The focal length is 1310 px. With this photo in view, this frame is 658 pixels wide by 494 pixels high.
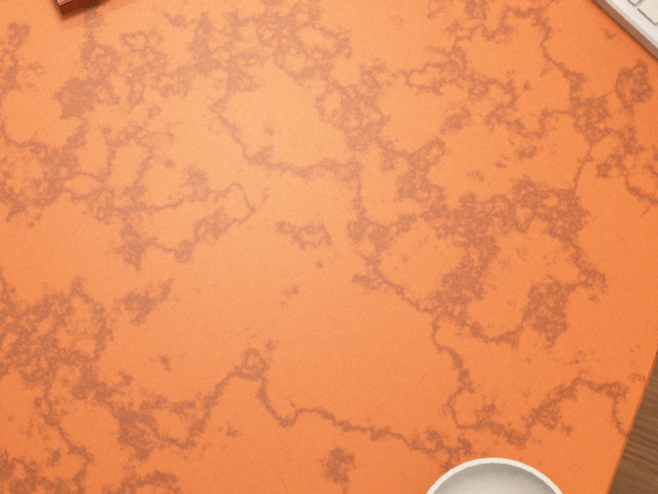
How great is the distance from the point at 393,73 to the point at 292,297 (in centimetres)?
16.7

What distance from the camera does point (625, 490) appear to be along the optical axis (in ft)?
4.736

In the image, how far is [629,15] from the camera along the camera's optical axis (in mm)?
868

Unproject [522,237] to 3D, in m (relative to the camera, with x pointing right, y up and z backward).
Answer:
(0.124, 0.006, -0.837)

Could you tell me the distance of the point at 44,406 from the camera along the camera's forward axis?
0.797 m

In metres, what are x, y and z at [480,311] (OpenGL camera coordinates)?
(0.095, -0.040, -0.822)

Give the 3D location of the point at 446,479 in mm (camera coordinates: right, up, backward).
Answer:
(69, -137, -768)

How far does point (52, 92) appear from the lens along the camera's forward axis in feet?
2.808

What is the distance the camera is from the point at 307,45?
871mm

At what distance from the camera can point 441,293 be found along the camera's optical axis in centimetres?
82.5

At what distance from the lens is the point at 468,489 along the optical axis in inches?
30.80

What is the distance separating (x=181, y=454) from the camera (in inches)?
31.16

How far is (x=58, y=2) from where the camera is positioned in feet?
2.814
